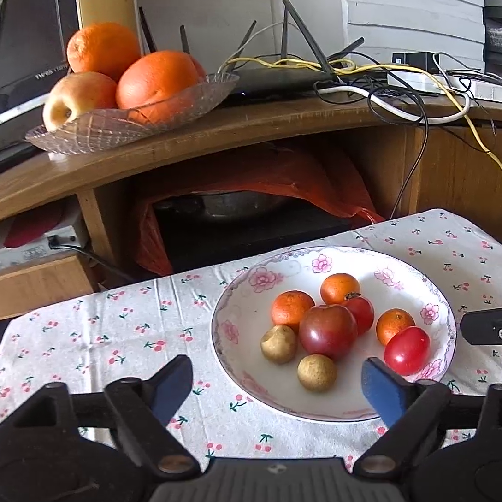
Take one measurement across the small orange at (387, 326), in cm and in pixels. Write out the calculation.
Physical size: about 2.9 cm
Endpoints: (376, 334), (408, 312)
Size in the image = sqrt((408 - 376)^2 + (334 - 312)^2) = 39 px
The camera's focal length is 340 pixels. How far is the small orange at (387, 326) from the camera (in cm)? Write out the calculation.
Distance = focal length * physical size / size in the image = 340 * 2.9 / 39 = 25.3 cm
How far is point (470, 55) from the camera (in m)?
0.608
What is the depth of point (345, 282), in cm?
27.1
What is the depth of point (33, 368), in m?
0.248
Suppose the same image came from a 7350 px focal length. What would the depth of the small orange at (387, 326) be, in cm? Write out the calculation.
Distance = focal length * physical size / size in the image = 7350 * 2.9 / 39 = 546.5 cm
